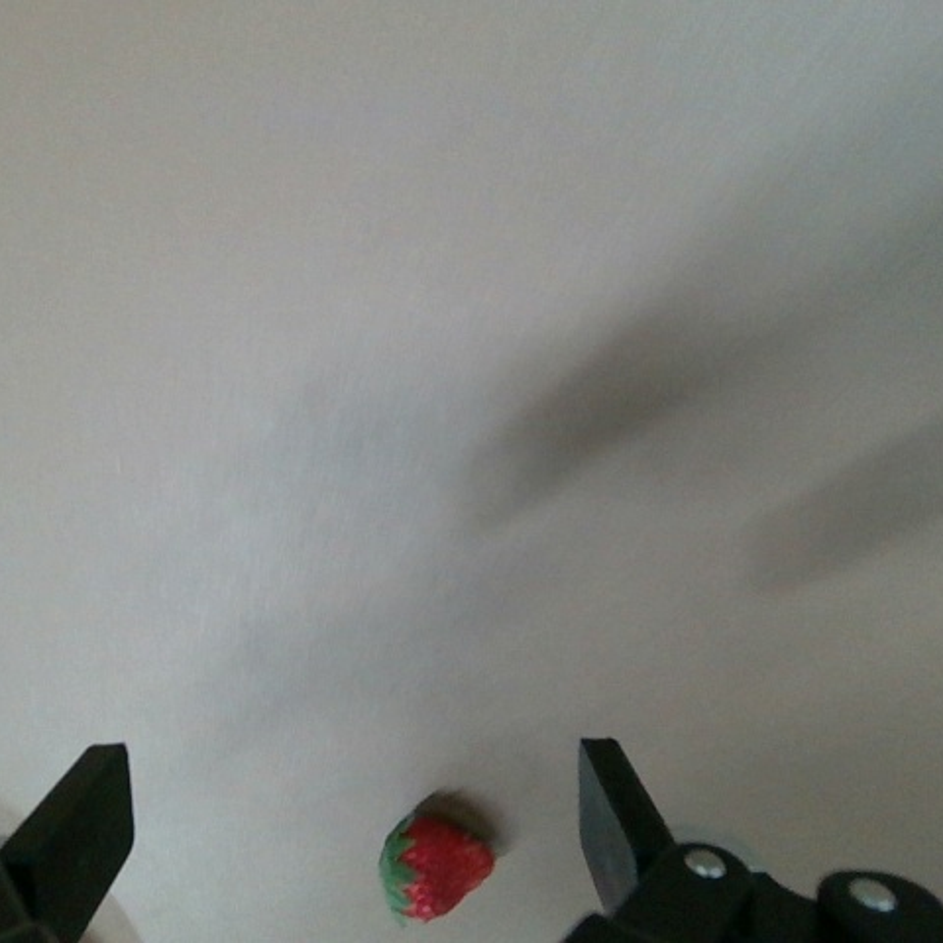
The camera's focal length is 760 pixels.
The bumpy red strawberry is located 10.6 cm from the end effector's fingertips.
